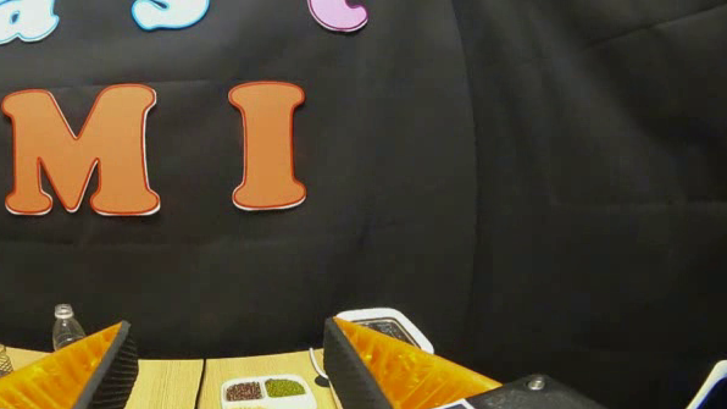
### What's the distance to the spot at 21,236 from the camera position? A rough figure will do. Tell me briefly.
Looking through the camera, the spot at 21,236 is about 61 cm away.

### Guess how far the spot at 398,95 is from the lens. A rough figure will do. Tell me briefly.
Relative to the camera, the spot at 398,95 sits at a depth of 93 cm.

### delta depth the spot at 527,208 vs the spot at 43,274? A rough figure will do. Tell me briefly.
With the spot at 43,274 set to zero depth, the spot at 527,208 sits at 27 cm.

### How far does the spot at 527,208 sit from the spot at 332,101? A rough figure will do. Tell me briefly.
distance from the spot at 332,101 to the spot at 527,208 is roughly 55 cm

